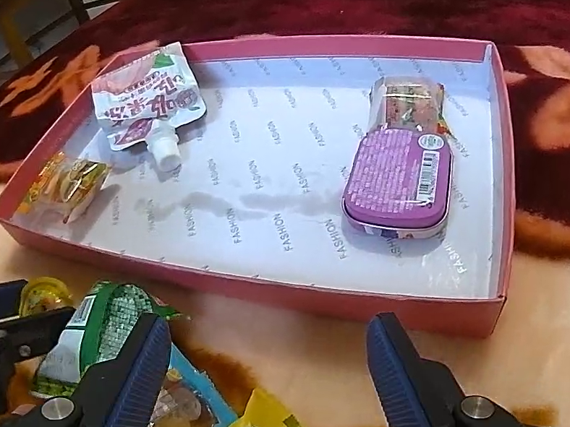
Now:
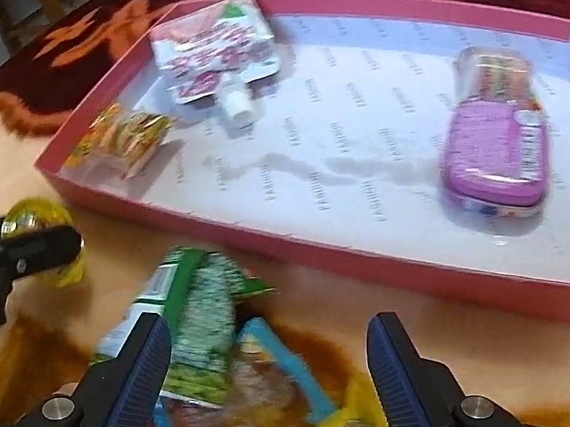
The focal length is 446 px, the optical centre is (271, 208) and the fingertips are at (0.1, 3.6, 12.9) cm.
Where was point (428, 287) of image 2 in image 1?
[325, 309]
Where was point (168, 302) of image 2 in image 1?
[88, 327]
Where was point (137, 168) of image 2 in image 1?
[77, 213]
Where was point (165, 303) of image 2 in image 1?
[85, 328]
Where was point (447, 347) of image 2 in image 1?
[343, 364]
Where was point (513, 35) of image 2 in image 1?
[428, 61]
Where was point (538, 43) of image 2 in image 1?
[453, 67]
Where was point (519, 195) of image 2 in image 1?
[415, 218]
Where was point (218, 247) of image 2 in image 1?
[142, 281]
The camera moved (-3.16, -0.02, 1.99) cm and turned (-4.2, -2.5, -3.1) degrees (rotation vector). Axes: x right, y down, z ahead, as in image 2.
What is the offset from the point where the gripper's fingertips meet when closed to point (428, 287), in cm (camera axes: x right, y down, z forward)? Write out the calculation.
Match in image 1: (325, 309)
Lens distortion: too large to triangulate
Depth by eye: about 15.5 cm
Right of the camera: about 5.8 cm
Down from the camera: about 2.9 cm
Offset = (right, down, depth) - fingertips = (5.8, 2.9, 15.5) - (0.1, 3.6, 12.9) = (5.7, -0.7, 2.6) cm
Is that point where the fingertips would close? no
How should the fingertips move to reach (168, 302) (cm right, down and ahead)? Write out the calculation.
Match in image 1: (88, 327)
Lens distortion: too large to triangulate
Depth by eye: about 14.9 cm
Right of the camera: about -3.6 cm
Down from the camera: about 3.3 cm
Offset = (right, down, depth) - fingertips = (-3.6, 3.3, 14.9) - (0.1, 3.6, 12.9) = (-3.7, -0.3, 2.0) cm
Is that point where the fingertips would close? no
